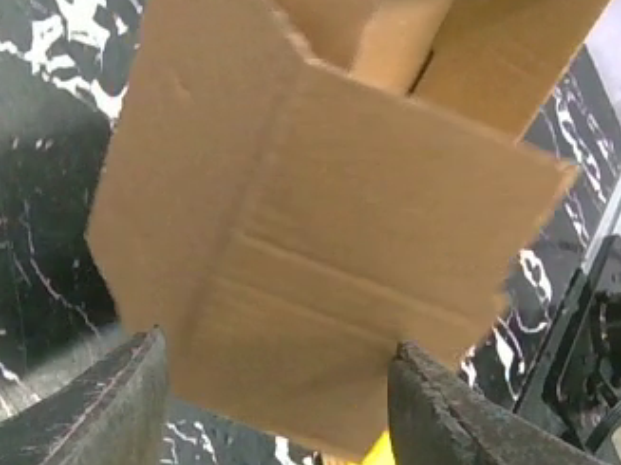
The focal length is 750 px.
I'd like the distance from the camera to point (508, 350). 42.5 centimeters
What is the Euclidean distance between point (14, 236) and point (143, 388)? 10.9 centimeters
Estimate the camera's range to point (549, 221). 51.2 centimeters
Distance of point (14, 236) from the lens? 21.4 centimeters
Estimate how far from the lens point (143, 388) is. 12.5 centimeters
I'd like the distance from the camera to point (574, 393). 46.4 centimeters
